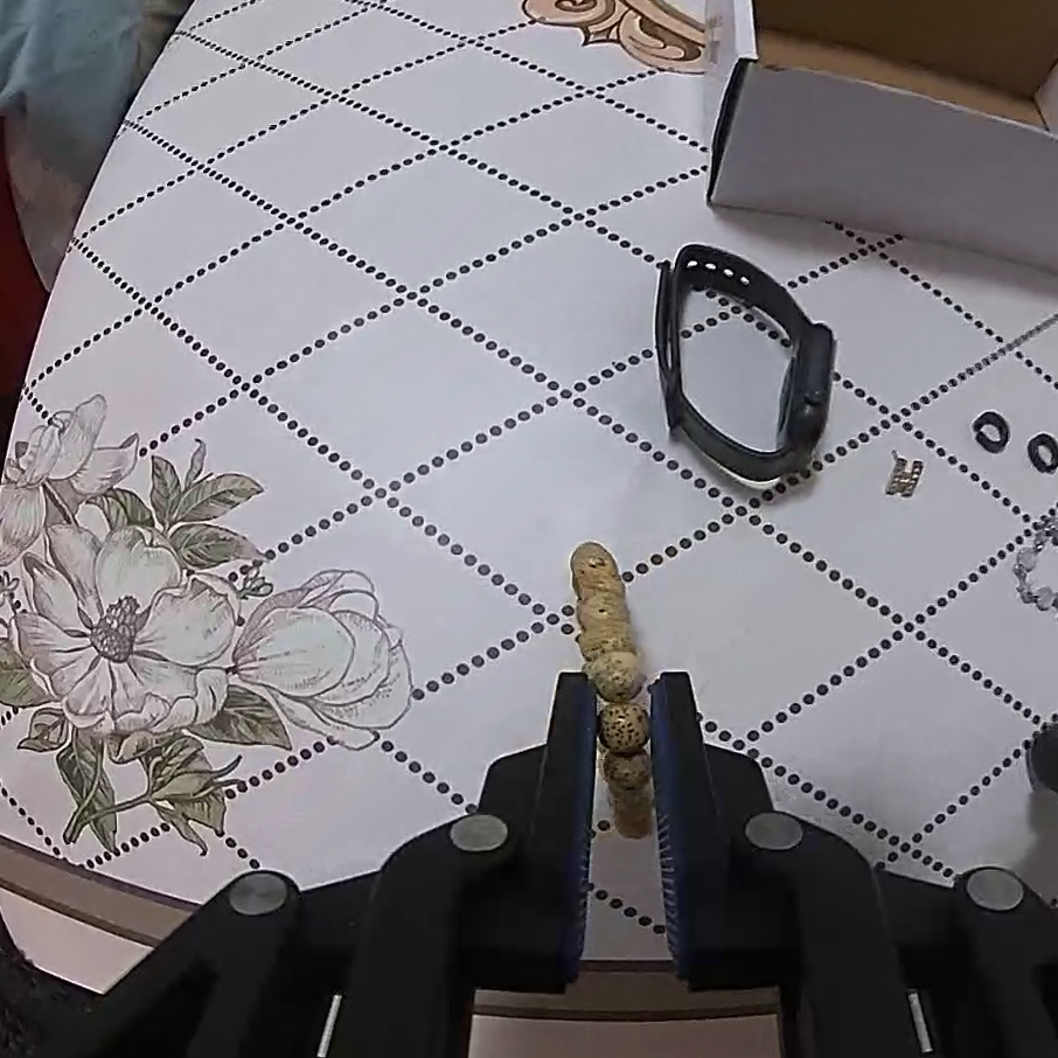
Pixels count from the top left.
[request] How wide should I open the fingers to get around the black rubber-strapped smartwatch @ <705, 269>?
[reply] 5.1 centimeters
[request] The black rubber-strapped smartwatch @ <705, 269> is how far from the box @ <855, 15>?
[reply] 16.5 centimeters
